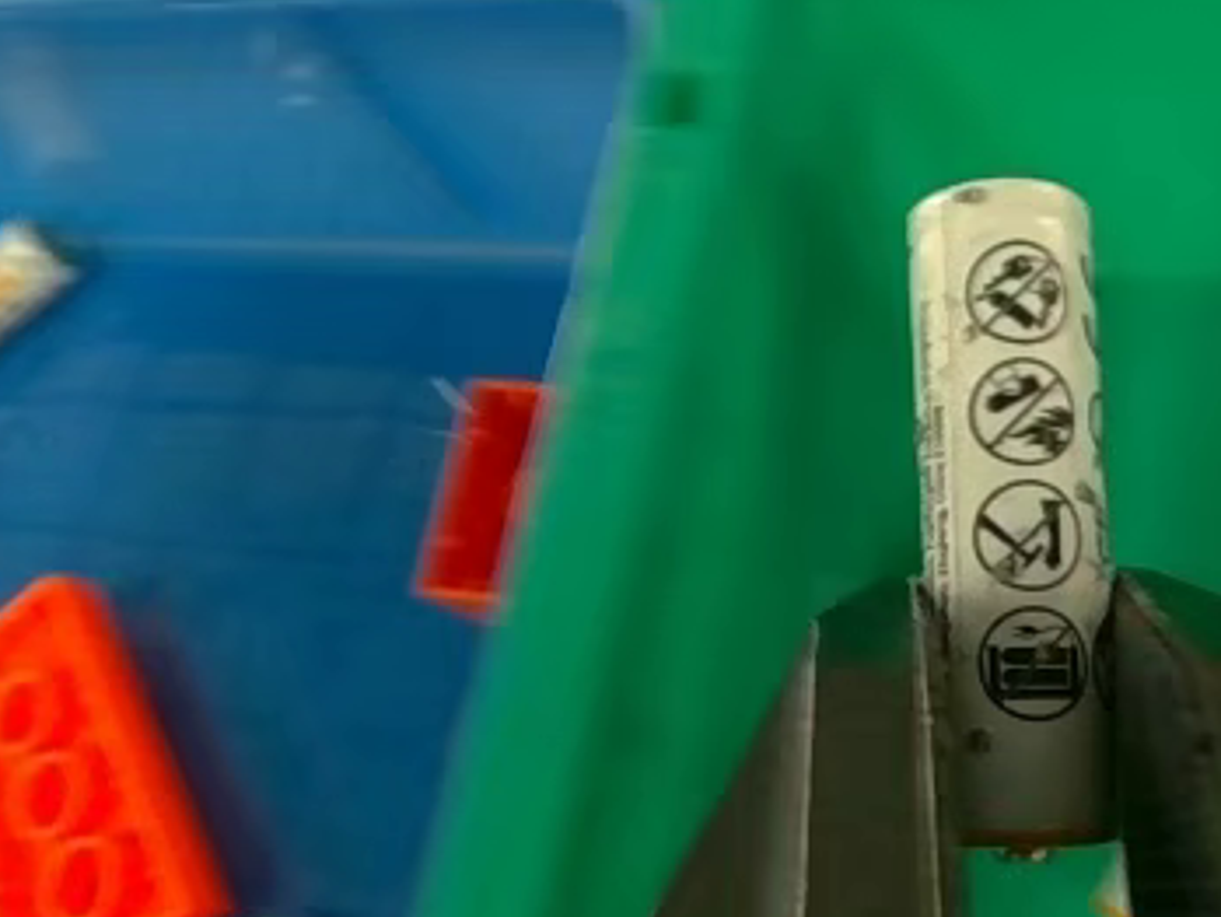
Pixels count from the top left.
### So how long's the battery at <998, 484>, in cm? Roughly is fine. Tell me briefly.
Based on the photo, the length of the battery at <998, 484> is estimated at 5 cm.

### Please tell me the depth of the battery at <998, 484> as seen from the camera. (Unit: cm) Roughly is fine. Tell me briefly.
In camera coordinates, the battery at <998, 484> has a depth of 9 cm.

